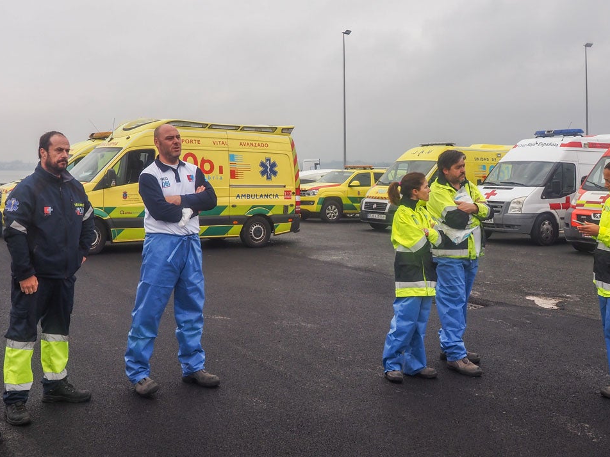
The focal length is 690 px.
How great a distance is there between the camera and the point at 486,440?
4.04 m

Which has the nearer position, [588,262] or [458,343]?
[458,343]

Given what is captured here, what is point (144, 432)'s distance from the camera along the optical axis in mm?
4109

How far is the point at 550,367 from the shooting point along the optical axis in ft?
18.2

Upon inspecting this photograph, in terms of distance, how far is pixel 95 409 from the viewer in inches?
178

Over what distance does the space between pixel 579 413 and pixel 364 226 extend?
1522cm

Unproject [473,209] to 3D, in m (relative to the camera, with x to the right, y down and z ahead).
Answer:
(1.32, -0.15, 5.42)

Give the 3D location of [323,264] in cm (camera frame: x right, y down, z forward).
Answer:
(32, 61, 1171)

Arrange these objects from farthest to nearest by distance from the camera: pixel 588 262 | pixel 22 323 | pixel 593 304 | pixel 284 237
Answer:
pixel 284 237 → pixel 588 262 → pixel 593 304 → pixel 22 323

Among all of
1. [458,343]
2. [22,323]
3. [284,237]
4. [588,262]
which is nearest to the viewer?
[22,323]

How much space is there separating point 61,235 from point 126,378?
129cm

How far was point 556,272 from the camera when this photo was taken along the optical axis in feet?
36.0

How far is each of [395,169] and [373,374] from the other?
46.2ft

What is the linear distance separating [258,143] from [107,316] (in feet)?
24.9

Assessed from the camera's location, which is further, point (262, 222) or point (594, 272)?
point (262, 222)

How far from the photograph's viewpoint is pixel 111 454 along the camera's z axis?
3787 millimetres

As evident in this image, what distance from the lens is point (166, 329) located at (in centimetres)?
672

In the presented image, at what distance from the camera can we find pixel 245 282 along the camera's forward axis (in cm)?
974

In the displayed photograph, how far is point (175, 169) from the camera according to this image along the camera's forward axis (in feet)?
16.7

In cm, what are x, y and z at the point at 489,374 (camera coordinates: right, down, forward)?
(144, 114, 538)

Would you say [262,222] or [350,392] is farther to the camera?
[262,222]

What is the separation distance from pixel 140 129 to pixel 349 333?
8166 mm

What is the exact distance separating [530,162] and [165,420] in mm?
13312
